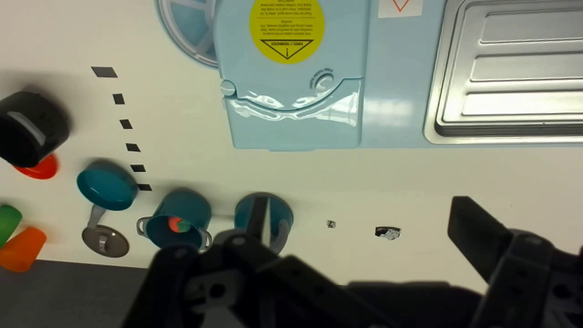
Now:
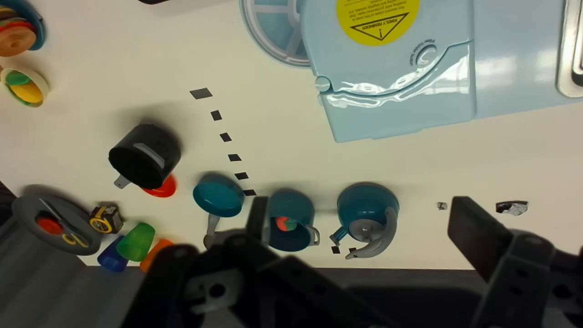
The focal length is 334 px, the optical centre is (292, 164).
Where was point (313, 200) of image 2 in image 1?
[211, 204]
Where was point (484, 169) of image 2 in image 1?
[370, 196]
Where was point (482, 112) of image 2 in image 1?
[365, 142]
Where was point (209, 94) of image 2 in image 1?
[114, 74]
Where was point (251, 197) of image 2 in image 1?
[147, 193]
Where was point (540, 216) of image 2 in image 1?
[410, 242]
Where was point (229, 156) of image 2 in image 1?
[127, 144]
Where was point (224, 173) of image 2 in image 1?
[118, 163]
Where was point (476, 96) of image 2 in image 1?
[361, 127]
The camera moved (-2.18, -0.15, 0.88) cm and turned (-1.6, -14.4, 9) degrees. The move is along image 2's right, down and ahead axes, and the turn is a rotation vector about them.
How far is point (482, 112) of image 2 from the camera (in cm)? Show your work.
Same point in image 1: (365, 142)
Lens distortion: small
With the camera's turn undone = (365, 142) rotated by (1.6, 14.4, -9) degrees = (454, 111)
Shift in x = 454 - 482 = -28 px
Pixels from centre = 454 - 292 = 162 px
Depth = (focal length * move right - pixels from centre * move ahead) / shift = (334 * (-2.18) - 162 * 0.88) / (-28) = (-728.12 - 142.56) / (-28) = -870.68 / (-28) = 31.1 cm
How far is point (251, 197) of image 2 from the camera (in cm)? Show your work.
Same point in image 1: (147, 193)
Lens distortion: small
With the camera's turn undone = (147, 193) rotated by (1.6, 14.4, -9) degrees = (244, 196)
Shift in x = 244 - 251 = -7 px, too small to triangulate
Depth by eye ~ 79.1 cm
